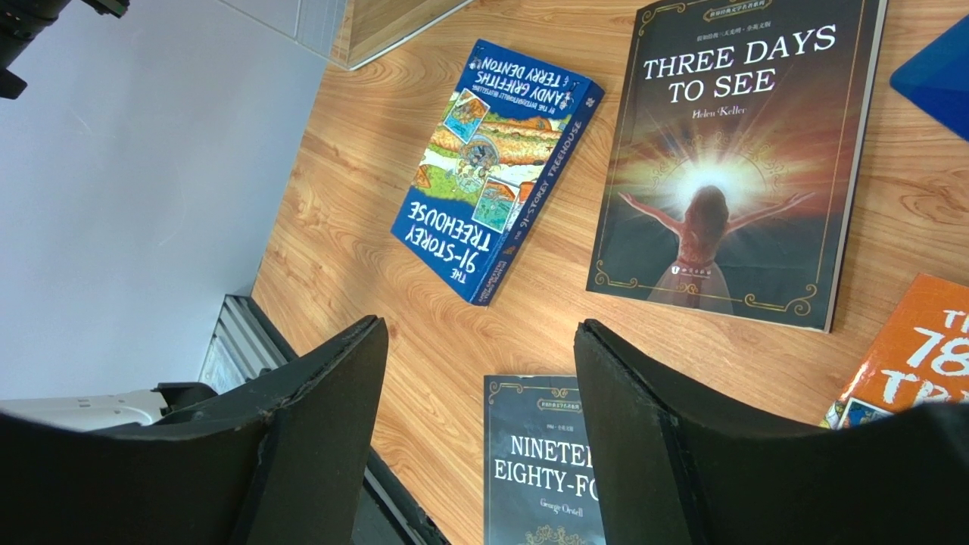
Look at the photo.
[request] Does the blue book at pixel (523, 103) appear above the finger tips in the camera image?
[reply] yep
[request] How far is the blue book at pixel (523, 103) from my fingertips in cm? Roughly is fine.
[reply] 29 cm
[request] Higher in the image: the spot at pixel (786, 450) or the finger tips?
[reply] the finger tips
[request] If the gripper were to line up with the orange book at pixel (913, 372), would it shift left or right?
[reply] right
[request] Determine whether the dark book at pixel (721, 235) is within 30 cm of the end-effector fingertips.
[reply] yep
